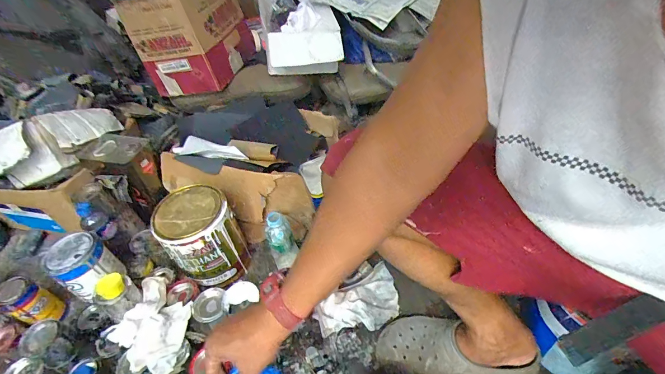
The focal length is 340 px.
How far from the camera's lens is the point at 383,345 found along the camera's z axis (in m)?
0.66

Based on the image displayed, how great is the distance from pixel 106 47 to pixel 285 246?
0.98m

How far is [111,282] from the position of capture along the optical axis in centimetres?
68.6

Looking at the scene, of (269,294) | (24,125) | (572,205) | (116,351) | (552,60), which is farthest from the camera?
(24,125)

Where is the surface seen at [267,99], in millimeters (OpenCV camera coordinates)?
(-210, -281, 1099)

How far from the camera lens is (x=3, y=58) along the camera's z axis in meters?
1.19

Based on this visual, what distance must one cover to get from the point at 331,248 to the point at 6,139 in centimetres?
87.0

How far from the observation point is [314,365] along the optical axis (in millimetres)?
688

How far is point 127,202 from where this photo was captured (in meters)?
0.91

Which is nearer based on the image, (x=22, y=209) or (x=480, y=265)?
(x=480, y=265)

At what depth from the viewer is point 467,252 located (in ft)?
1.40

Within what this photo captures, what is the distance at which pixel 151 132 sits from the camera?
1121 mm

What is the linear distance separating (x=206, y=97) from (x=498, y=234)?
966 mm

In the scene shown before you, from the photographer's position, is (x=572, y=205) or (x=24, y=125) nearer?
(x=572, y=205)

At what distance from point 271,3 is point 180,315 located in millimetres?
1074

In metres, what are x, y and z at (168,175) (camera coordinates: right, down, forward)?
(-0.434, -0.030, 0.903)

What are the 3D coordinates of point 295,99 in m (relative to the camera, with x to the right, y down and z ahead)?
(-0.119, -0.285, 1.107)

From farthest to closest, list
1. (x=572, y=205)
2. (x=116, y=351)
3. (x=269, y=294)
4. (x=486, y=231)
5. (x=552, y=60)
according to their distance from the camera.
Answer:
(x=116, y=351) > (x=269, y=294) > (x=486, y=231) > (x=572, y=205) > (x=552, y=60)

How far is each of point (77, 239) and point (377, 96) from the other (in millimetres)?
854

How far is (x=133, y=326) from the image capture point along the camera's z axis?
0.68 metres

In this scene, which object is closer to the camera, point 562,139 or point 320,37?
point 562,139

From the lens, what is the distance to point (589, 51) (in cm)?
21.1

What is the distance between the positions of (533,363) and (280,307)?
473 millimetres
